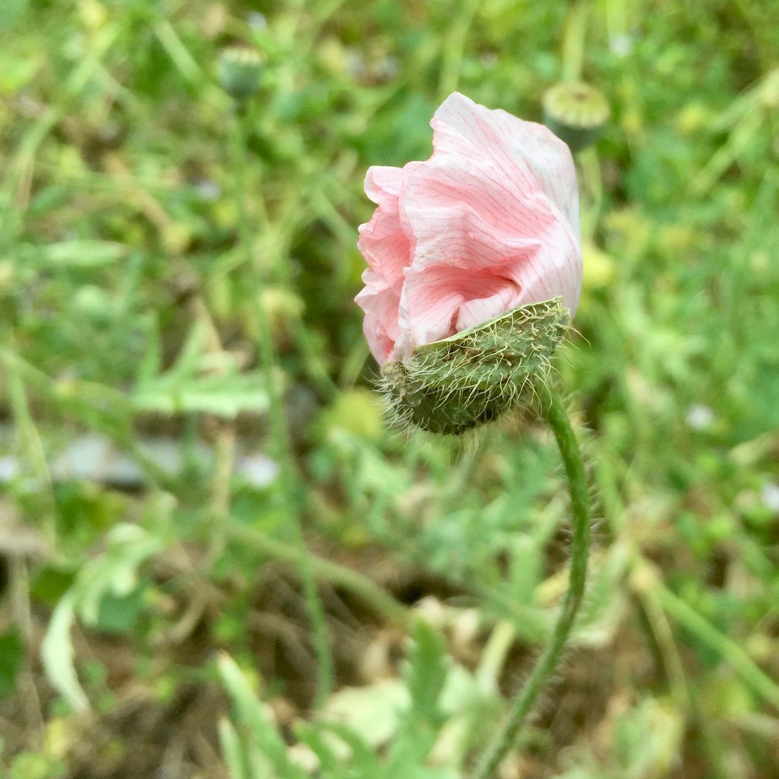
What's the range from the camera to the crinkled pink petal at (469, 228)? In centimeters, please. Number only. 11.3
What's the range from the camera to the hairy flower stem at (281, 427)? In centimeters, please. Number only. 19.4
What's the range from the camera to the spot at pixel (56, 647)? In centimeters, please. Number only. 18.8
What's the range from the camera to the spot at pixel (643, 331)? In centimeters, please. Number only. 23.5
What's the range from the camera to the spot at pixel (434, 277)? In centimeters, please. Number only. 11.5
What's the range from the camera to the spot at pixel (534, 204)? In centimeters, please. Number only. 11.5
